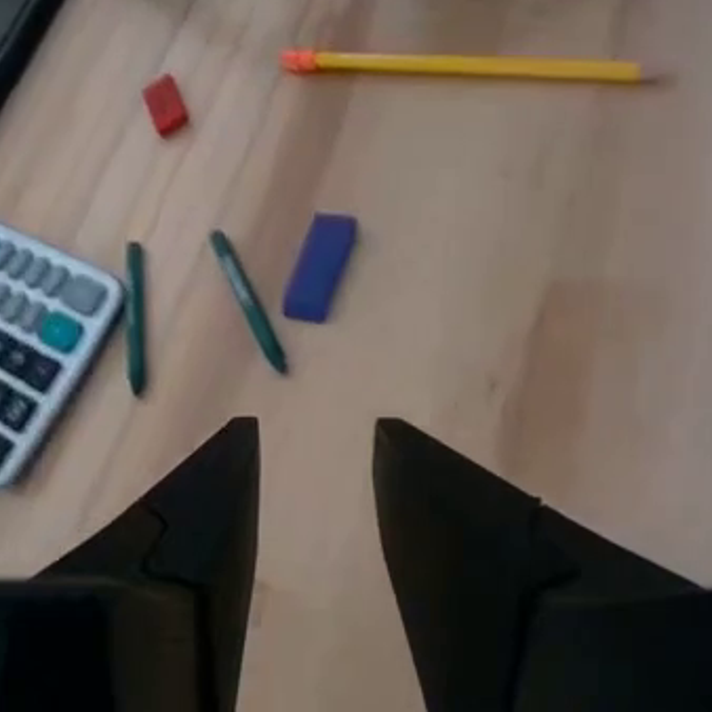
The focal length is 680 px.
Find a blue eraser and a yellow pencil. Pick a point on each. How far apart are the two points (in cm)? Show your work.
Blue eraser: at (314, 279), depth ~ 29.8 cm
Yellow pencil: at (300, 60), depth ~ 35.9 cm
Difference across the image ~ 12.1 cm
Depth difference = 35.9 - 29.8 = 6.1 cm
Distance = sqrt(difference across the image**2 + depth difference**2) = sqrt(12.1**2 + 6.1**2) = 13.6 cm
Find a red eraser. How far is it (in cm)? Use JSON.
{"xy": [165, 102], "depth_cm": 39.6}
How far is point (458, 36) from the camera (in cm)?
32.8
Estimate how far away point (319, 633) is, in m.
0.24
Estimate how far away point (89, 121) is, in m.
0.43
